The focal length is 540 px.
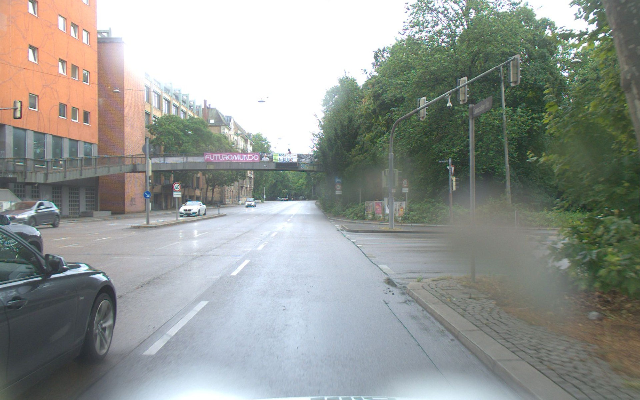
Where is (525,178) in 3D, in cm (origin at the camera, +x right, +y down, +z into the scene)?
(1669, -144, 4494)

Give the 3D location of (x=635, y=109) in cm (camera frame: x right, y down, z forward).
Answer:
(489, -132, 848)

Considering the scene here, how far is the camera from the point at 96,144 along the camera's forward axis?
56.8 meters

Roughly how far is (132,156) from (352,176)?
25435 mm

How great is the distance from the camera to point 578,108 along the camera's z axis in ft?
29.8

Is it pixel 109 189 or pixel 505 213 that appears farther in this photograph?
pixel 109 189

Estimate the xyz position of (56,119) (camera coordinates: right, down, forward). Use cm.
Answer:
(-2487, -683, 4980)

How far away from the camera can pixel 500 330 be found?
6.08 meters

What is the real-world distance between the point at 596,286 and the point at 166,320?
5610mm

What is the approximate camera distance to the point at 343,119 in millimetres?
55370

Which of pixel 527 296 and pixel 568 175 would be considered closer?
pixel 527 296

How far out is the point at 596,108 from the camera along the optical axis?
10.2m

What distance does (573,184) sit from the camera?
9146mm

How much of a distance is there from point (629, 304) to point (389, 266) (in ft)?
20.4

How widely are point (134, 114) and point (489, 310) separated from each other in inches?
2552

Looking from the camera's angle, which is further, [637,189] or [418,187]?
[418,187]

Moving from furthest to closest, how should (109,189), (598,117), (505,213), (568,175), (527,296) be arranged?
(109,189)
(505,213)
(568,175)
(598,117)
(527,296)

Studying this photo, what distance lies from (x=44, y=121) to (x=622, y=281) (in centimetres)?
5068

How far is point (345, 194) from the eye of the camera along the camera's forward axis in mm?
48050

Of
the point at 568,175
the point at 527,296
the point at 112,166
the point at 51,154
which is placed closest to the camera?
the point at 527,296

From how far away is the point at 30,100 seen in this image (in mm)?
45968

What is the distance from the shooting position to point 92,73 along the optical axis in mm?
56085

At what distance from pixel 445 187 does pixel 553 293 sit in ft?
113
